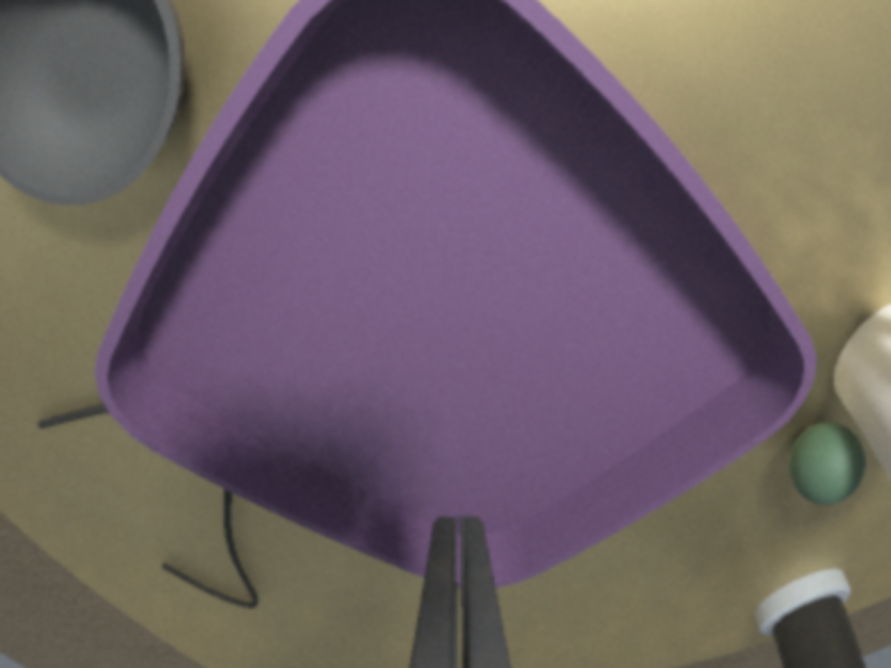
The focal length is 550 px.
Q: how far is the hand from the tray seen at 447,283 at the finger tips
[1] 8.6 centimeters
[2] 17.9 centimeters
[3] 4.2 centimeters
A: 1
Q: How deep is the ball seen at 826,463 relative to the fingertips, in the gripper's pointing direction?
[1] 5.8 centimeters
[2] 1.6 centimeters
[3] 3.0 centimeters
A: 1
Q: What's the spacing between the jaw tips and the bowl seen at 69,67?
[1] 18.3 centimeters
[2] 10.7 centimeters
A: 1
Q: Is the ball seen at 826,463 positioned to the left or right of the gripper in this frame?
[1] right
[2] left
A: 1
